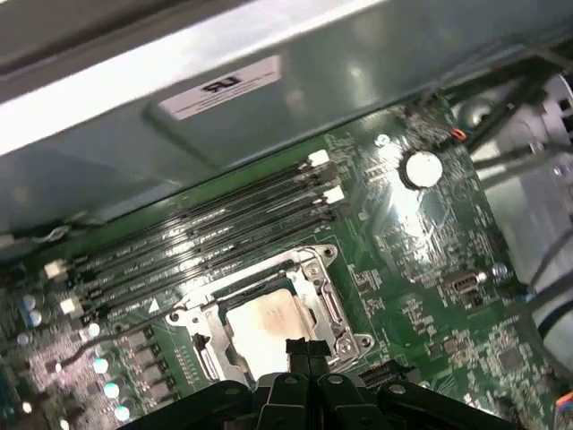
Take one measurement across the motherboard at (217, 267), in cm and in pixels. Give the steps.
Actual size ≈ 29.0 cm
Edge pixels: (11, 267), (511, 267)
Size in the image = 511 - 11 = 500 px
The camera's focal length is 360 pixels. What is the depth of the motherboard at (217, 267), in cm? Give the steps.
Distance from the camera = focal length × actual size / size in the image = 360 × 29.0 / 500 = 20.9 cm
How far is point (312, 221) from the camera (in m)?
0.199
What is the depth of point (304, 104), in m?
0.136
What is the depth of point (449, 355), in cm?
20.7
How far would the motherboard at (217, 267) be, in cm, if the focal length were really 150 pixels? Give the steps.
Distance from the camera = focal length × actual size / size in the image = 150 × 29.0 / 500 = 8.7 cm
